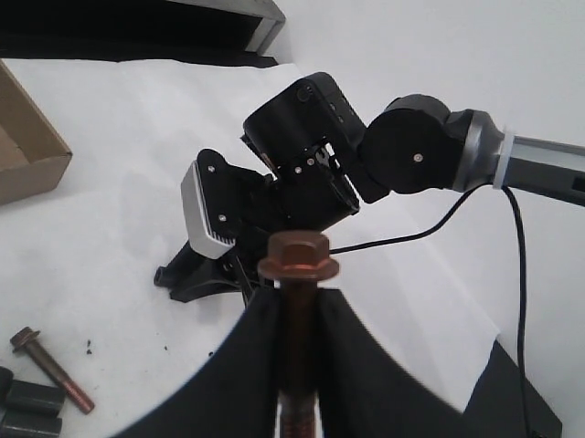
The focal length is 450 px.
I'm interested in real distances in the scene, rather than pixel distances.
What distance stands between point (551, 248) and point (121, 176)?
0.589m

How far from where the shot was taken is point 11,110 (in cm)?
39.4

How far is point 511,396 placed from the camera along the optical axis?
654 millimetres

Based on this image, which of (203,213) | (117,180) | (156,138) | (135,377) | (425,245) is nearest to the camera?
(203,213)

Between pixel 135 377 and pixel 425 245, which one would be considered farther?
pixel 425 245

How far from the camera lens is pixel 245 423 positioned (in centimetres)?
6.2

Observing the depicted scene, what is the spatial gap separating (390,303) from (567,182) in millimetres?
371

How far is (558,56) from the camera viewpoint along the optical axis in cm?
59.7

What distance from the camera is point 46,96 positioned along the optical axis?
45.7cm

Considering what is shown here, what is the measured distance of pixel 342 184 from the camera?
1.015 ft

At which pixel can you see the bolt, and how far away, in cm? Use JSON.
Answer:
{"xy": [298, 301], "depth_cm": 10.5}

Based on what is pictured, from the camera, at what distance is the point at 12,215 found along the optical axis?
1.197 ft

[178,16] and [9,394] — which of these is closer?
[9,394]

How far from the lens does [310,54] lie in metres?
0.838

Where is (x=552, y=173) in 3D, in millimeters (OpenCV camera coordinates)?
(154, -15, 270)

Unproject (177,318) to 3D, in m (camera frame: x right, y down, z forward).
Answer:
(-0.101, 0.105, 0.398)

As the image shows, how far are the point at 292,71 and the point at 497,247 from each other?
46.8cm

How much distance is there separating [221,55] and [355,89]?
0.774ft
